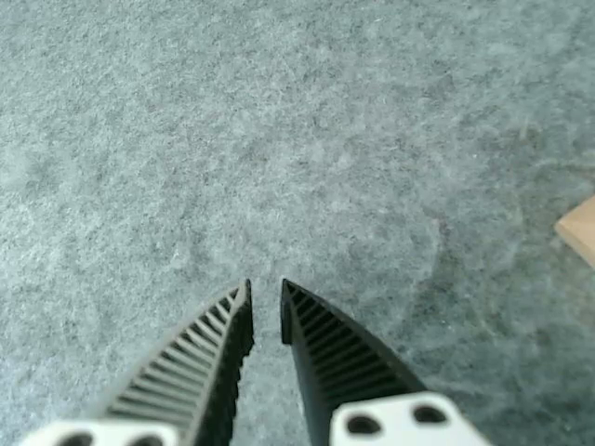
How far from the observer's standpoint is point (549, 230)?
0.145 m

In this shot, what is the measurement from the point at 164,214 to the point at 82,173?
0.052 m

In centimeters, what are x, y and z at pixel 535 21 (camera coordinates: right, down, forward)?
(9.9, -7.9, 16.9)

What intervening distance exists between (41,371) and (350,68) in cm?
18.7

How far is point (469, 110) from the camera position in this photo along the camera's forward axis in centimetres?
16.5

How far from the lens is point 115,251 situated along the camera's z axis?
0.189 meters

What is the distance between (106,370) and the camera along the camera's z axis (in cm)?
17.6

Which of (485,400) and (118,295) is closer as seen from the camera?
(485,400)

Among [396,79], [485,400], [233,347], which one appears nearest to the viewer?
[233,347]

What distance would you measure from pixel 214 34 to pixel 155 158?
6.9 cm

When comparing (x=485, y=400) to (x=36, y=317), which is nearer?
(x=485, y=400)

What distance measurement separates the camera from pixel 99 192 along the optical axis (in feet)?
0.658

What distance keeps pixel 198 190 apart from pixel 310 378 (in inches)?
4.55

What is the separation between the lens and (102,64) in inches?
8.85

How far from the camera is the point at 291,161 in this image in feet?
0.578

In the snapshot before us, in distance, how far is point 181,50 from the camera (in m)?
0.211

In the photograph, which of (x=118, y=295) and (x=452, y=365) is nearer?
(x=452, y=365)

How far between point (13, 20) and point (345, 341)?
0.915ft

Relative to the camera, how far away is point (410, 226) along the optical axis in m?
0.152

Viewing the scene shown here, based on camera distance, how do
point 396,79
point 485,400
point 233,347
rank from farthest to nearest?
point 396,79
point 485,400
point 233,347

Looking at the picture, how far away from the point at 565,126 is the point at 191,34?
0.172 metres

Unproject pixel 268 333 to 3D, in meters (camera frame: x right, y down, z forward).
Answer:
(-0.008, 0.042, 0.158)

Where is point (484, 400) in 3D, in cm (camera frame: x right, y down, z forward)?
(6.2, 5.7, 13.5)
